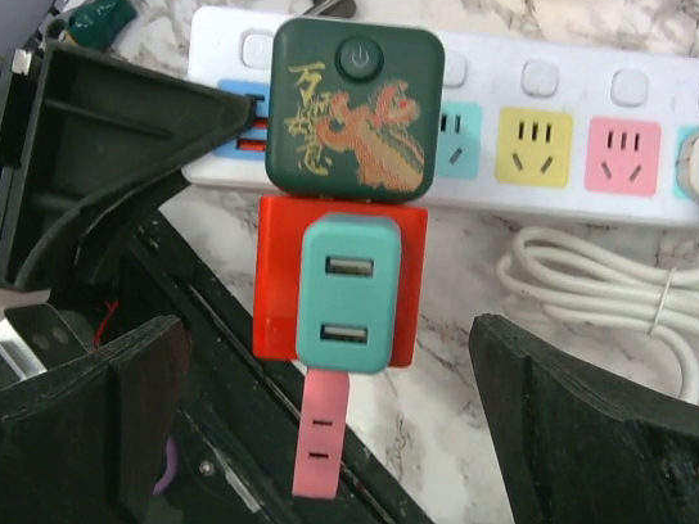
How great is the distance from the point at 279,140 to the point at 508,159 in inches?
4.42

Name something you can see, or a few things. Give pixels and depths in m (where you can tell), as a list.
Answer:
- dark green cube plug [351,111]: 0.163 m
- red cube [276,283]: 0.175 m
- white power strip [539,143]: 0.225 m
- teal USB adapter [348,290]: 0.133 m
- coiled white cord [616,283]

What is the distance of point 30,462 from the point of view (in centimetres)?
7.6

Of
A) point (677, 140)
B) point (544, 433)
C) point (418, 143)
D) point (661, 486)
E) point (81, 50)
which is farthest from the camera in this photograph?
point (677, 140)

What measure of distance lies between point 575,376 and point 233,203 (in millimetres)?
333

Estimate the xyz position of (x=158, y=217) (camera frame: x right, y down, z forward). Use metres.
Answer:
(-0.159, -0.037, 0.419)

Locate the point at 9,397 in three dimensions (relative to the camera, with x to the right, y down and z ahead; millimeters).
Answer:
(-59, 24, 87)

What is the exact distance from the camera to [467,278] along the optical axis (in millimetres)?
322

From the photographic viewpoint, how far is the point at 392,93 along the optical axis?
16.3 centimetres

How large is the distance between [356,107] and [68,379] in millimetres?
114

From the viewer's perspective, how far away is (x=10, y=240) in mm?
193

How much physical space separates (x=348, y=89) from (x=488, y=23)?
0.720 feet

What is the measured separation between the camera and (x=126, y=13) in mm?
438

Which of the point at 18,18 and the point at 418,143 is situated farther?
the point at 18,18

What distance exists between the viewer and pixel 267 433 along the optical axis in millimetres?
365

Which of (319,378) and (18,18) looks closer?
(319,378)

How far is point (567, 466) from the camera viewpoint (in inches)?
3.43

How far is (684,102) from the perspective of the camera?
0.742 feet
